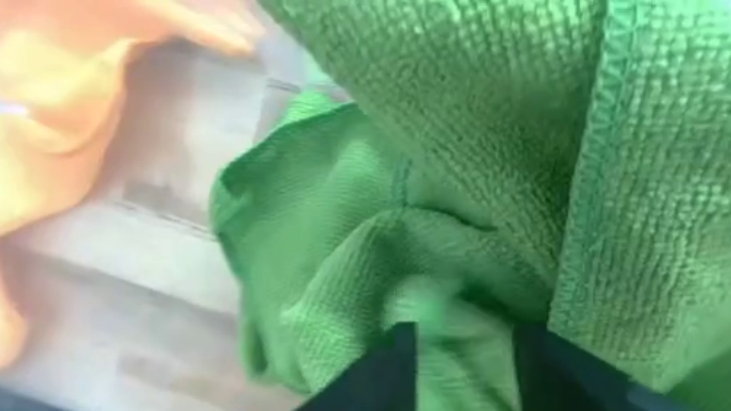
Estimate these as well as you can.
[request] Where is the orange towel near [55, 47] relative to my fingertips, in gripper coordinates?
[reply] Left: 0.197 m, then up: 0.074 m, then forward: 0.160 m.
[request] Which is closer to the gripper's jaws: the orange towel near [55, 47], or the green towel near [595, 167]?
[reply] The green towel.
